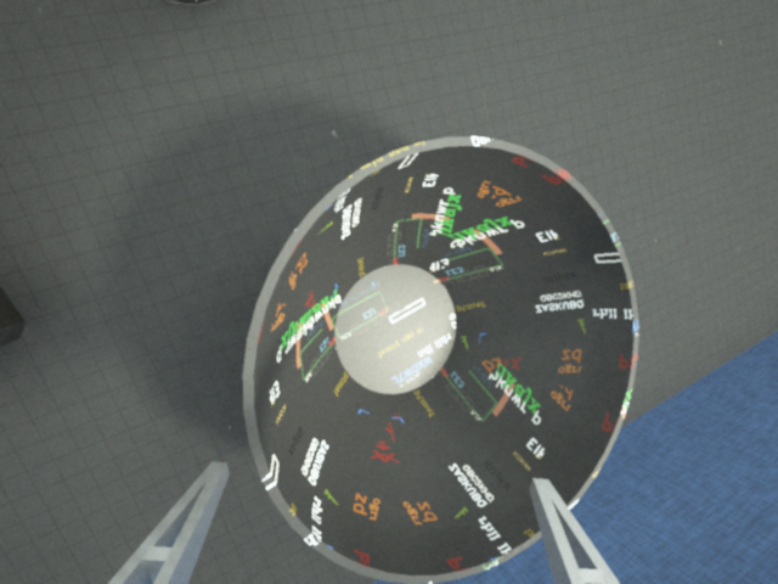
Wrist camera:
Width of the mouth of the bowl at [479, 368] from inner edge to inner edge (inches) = 6.3
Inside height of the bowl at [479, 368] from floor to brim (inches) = 3.1
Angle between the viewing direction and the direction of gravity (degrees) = 22
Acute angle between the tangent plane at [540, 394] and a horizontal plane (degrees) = 60
